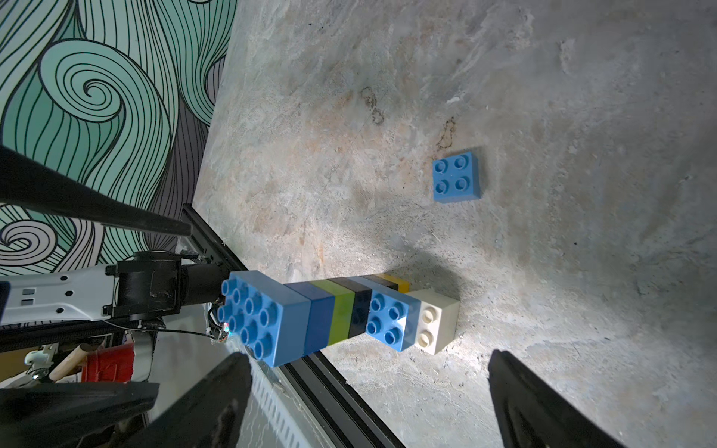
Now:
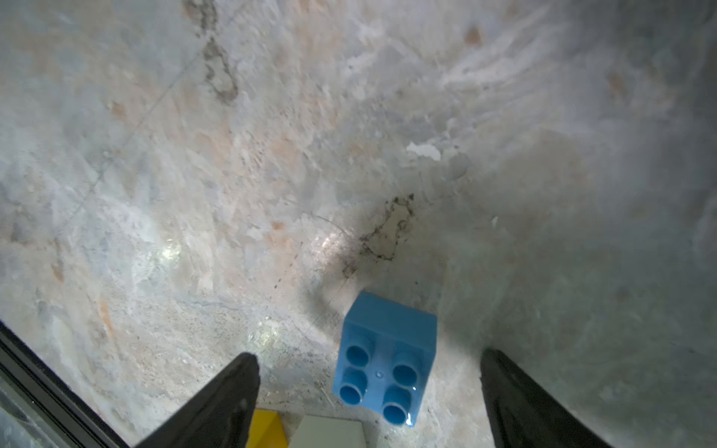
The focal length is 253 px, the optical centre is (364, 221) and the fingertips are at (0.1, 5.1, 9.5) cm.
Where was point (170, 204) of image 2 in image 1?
[357, 175]
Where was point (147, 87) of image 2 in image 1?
[351, 135]
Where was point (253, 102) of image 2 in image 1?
[389, 119]
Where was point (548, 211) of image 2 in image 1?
[506, 93]
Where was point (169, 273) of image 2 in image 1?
[355, 209]
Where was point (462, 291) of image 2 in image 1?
[484, 141]
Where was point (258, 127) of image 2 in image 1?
[392, 126]
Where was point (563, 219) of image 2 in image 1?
[513, 92]
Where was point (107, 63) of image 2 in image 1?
[338, 136]
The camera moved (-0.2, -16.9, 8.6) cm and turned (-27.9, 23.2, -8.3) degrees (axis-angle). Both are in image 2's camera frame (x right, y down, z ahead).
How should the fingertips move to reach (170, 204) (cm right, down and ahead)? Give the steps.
In image 1: (357, 175)
Lens distortion: small
Without the rotation = (357, 175) rotated by (27.9, -23.2, 8.3) degrees = (249, -5)
Parallax in y = -5 - 204 = -209 px
Pixels from centre = -5 - 221 = -226 px
Depth = (focal length * move down - pixels from centre * move ahead) / parallax = (253 * (-16.9) - (-226) * 8.6) / (-209) = (-4275.7 - (-1943.6)) / (-209) = -2332.1 / (-209) = 11.2 cm
Right of the camera = (x - centre x) * depth / focal length = (170 - 364) * 11.2 / 253 = -8.6 cm
Down from the camera = (y - centre y) * depth / focal length = (204 - 221) * 11.2 / 253 = -0.8 cm
Offset = (right, down, depth) - fingertips = (-8.6, -0.8, 11.2) - (0.1, 5.1, 9.5) = (-8.7, -5.9, 1.7) cm
Would closing now pinch that exact spot? no
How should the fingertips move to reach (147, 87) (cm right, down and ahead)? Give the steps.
In image 1: (351, 135)
Lens distortion: small, but non-square pixels can throw off triangulation
Depth by eye: about 10.2 cm
Right of the camera: about -8.8 cm
Down from the camera: about -5.1 cm
Offset = (right, down, depth) - fingertips = (-8.8, -5.1, 10.2) - (0.1, 5.1, 9.5) = (-8.9, -10.2, 0.7) cm
Would closing now pinch that exact spot? no
